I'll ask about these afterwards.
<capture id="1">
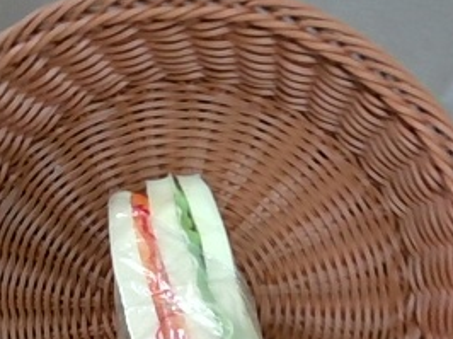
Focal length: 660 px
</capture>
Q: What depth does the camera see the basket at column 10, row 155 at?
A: 33 cm
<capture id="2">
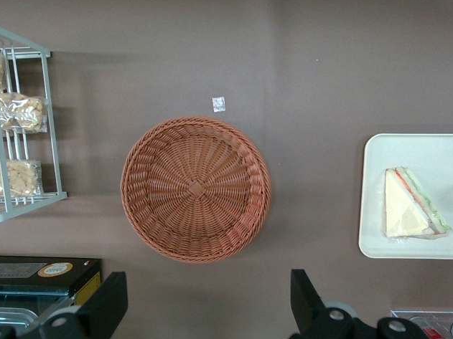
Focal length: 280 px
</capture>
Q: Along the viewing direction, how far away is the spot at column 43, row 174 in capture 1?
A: 33 cm
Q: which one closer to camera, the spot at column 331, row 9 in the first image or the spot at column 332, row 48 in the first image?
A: The spot at column 332, row 48 in the first image
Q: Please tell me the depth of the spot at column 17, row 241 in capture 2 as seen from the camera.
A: 64 cm
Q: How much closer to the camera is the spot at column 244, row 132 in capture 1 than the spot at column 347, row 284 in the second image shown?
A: 28 cm
